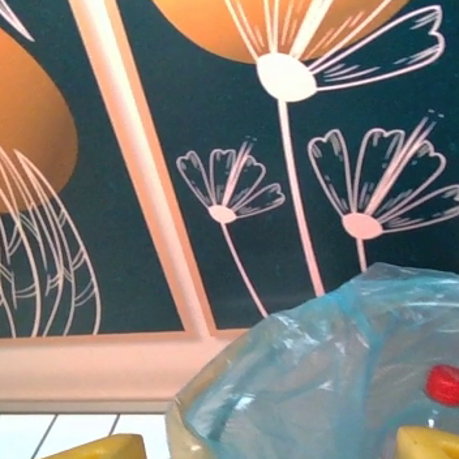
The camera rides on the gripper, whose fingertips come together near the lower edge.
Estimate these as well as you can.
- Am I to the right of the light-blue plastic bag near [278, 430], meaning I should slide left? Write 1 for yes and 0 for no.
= 0
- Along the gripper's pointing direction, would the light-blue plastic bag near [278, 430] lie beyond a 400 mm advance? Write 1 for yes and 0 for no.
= 0
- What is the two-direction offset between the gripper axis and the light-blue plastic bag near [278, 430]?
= right 11 mm, then down 168 mm
